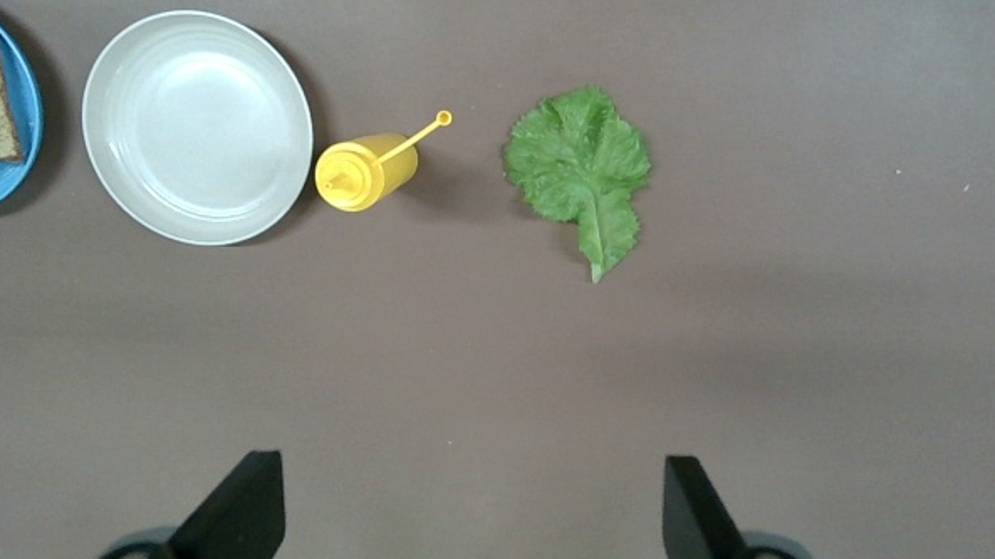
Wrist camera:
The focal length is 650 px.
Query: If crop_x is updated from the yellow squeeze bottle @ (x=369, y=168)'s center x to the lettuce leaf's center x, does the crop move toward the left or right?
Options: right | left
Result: right
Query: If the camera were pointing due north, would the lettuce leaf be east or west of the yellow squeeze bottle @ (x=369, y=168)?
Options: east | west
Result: east
